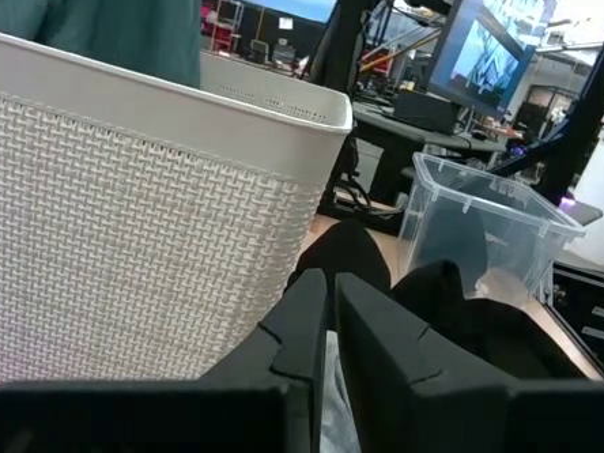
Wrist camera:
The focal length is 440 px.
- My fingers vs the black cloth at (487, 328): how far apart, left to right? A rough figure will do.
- 18 cm to the right
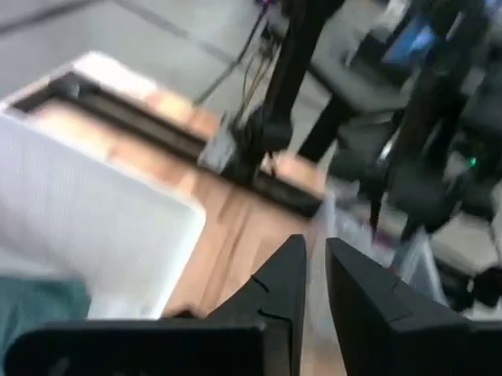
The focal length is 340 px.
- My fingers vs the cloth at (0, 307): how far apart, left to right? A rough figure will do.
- 30 cm to the left
